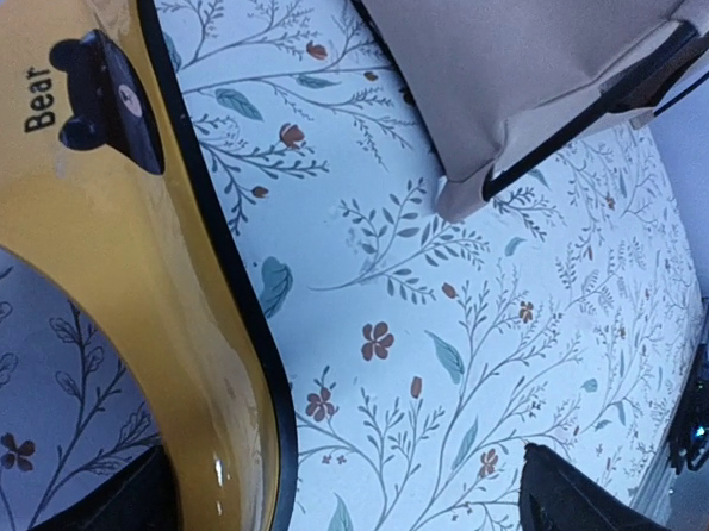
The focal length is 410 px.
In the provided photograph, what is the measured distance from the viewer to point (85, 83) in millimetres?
83

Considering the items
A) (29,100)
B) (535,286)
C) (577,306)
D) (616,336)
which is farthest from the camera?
(616,336)

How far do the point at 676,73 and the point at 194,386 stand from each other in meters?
0.468

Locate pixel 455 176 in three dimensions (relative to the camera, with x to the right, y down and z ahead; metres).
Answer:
(0.049, -0.043, 0.191)

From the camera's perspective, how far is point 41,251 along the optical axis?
0.073 m

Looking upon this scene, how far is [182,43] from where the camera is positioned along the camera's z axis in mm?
146

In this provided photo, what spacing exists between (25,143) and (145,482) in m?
0.086

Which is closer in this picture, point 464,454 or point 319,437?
point 319,437

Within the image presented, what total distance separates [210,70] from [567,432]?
0.944ft

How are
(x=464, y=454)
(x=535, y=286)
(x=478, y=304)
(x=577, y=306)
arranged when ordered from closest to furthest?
(x=464, y=454)
(x=478, y=304)
(x=535, y=286)
(x=577, y=306)

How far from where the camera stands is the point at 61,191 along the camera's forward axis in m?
0.076

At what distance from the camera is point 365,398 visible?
0.160 meters

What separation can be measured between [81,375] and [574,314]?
0.277 meters

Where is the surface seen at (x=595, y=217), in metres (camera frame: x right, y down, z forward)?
(0.195, -0.039, 0.289)

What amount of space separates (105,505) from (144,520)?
0.065ft

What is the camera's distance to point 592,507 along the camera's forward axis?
61 mm

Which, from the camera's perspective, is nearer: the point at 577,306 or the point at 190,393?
the point at 190,393

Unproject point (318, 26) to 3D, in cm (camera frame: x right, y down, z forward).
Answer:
(-1.8, -12.2, 18.3)

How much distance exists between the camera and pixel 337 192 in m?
0.171

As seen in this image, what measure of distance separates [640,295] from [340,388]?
12.57 inches

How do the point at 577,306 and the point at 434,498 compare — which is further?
the point at 577,306

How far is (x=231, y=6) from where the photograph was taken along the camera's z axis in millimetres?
161

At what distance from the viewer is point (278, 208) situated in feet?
0.512
